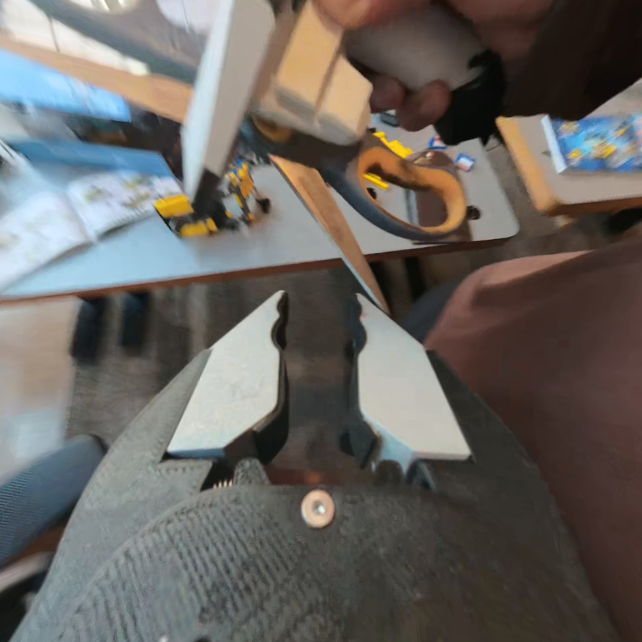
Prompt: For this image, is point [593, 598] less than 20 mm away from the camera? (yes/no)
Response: no

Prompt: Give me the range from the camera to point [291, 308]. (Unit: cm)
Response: 118.1 cm

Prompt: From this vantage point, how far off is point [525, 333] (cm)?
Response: 17.4 cm

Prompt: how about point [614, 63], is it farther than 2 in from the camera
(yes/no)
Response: yes

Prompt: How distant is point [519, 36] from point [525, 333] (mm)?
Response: 150 mm

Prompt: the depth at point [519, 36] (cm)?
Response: 11.4 cm

